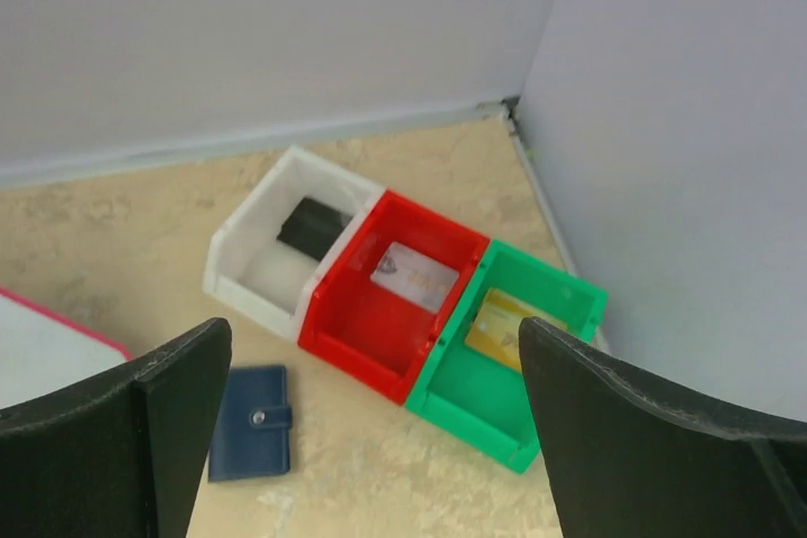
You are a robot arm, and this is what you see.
Q: To make more packing room between the gripper and the wallet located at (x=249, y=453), which direction should the wallet be pushed, as seen from the camera, right or left?
(a) right
(b) left
A: (b)
Q: Looking at this photo's reflection in a mirror, which side of the picture is the white bin located at (x=262, y=277) on, right or left?
(a) right
(b) left
A: (a)
Q: One statement says the white bin located at (x=262, y=277) is right of the image centre; another says it is left. Which should be accepted, the second or the first?
(a) the first
(b) the second
A: (b)
Q: Is the right half of the image free of the wallet?
(a) yes
(b) no
A: (a)
